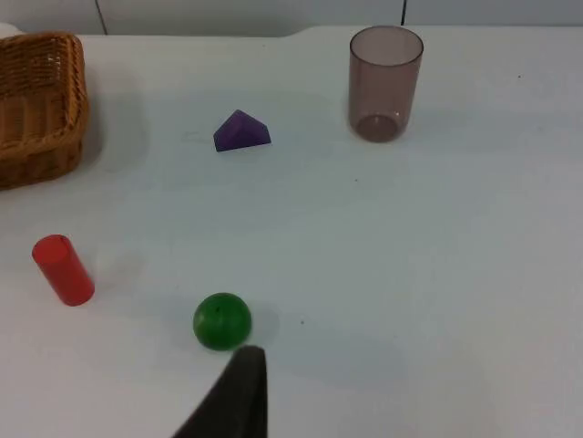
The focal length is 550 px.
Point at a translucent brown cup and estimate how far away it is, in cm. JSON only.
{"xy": [384, 81], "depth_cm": 51.5}
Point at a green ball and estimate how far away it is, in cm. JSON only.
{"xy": [221, 320], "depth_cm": 40.9}
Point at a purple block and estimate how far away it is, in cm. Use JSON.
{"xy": [241, 131], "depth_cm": 57.1}
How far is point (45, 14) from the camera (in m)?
0.764
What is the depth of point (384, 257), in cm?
48.5
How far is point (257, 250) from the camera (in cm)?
49.7
